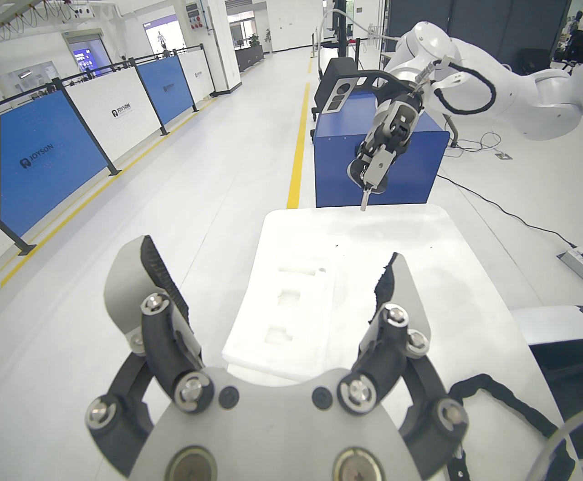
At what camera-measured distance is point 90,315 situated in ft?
4.334

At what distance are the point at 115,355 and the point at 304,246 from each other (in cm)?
121.7

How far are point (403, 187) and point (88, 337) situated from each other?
5.879 ft

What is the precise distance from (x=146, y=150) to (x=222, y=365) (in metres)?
3.598

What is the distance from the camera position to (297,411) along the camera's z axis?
0.055 meters

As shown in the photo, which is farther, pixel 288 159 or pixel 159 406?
pixel 288 159

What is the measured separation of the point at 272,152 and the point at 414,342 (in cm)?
273.4

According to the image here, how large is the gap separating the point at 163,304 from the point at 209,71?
22.289 ft

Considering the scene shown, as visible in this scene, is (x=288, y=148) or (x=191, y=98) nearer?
(x=288, y=148)

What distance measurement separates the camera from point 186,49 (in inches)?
177.54

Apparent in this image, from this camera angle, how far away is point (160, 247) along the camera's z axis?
5.515 ft

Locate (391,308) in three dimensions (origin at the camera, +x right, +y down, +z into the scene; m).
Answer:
(0.045, 0.025, 0.086)

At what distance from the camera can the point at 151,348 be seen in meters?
0.065

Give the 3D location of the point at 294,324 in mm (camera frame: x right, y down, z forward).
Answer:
(33, 169, 460)

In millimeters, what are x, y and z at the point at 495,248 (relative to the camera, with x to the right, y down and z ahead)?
(1330, 23, 1267)

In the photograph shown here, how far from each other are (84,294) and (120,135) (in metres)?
2.589

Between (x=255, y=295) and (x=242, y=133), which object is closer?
(x=255, y=295)

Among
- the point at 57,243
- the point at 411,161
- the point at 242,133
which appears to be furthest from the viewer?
the point at 242,133

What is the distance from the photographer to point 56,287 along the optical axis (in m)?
1.542

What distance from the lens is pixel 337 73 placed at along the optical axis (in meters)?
0.254

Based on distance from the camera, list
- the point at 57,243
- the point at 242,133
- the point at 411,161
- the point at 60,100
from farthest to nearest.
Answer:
1. the point at 242,133
2. the point at 60,100
3. the point at 57,243
4. the point at 411,161

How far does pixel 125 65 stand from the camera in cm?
293.8

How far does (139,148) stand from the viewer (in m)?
3.447
